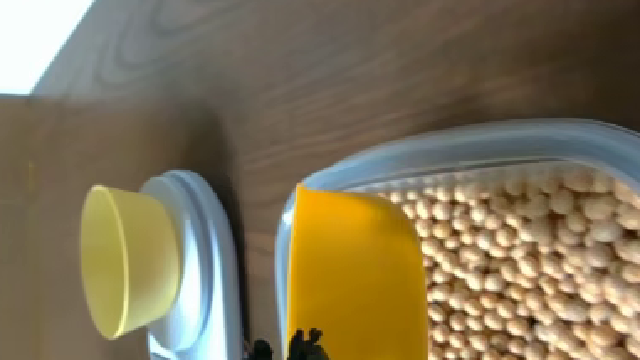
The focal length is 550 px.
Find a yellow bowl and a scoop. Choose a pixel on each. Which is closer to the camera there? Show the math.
Yellow bowl: pixel (130, 251), depth: about 38.0 cm
Scoop: pixel (358, 285), depth: about 11.6 cm
Depths: 11.6 < 38.0
Closer to the camera: scoop
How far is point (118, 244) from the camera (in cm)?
46.9
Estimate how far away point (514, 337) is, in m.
0.181
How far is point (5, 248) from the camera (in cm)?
109.8
